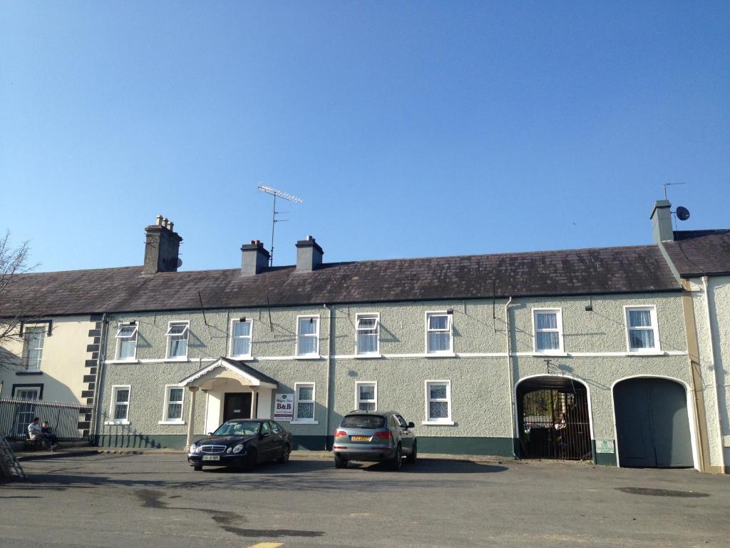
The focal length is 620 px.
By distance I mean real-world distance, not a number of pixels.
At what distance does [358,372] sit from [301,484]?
10.0 m

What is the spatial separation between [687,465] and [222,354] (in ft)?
56.5

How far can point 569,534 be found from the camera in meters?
8.56

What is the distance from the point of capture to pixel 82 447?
24641 millimetres

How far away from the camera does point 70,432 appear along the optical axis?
2520 centimetres

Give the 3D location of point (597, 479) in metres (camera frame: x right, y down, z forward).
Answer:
(5.93, 5.25, 15.76)

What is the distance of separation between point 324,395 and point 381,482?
9.89 m

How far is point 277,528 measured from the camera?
867 centimetres

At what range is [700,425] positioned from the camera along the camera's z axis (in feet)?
64.6

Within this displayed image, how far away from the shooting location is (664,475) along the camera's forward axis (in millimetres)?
17688

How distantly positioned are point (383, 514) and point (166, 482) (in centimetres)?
630

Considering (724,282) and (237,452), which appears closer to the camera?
(237,452)

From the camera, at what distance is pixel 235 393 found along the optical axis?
24.6 metres

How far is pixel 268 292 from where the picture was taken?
2588 cm

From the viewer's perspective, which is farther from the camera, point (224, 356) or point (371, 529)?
point (224, 356)

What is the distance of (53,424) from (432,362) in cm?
1541

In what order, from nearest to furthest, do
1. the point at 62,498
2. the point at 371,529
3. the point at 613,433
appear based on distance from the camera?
the point at 371,529 < the point at 62,498 < the point at 613,433

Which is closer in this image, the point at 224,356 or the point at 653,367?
the point at 653,367

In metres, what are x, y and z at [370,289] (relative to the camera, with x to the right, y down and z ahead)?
(0.21, 0.61, 24.73)

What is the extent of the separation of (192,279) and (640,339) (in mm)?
18831

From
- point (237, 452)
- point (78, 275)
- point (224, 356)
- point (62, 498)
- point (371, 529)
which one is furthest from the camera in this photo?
point (78, 275)

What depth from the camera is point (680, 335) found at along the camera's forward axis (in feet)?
68.5

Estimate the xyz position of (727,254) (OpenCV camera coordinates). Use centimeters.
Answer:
(1288, -70, 2192)
